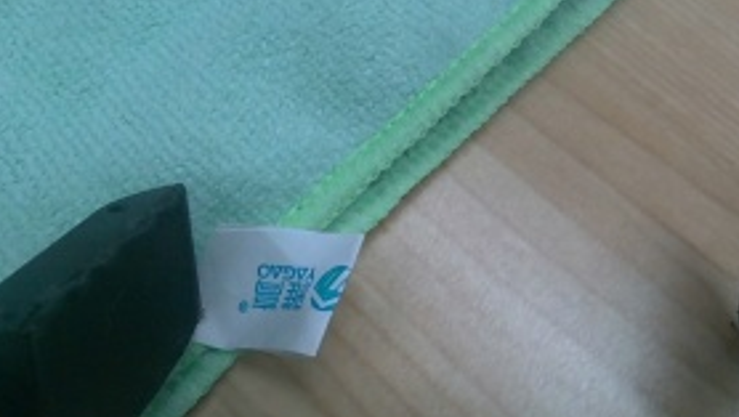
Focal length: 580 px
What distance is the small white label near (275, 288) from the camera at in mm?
101 millimetres
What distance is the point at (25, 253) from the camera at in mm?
99 millimetres
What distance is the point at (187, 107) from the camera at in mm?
117 millimetres
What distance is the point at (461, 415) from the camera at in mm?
95 millimetres
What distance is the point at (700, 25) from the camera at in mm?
119 millimetres
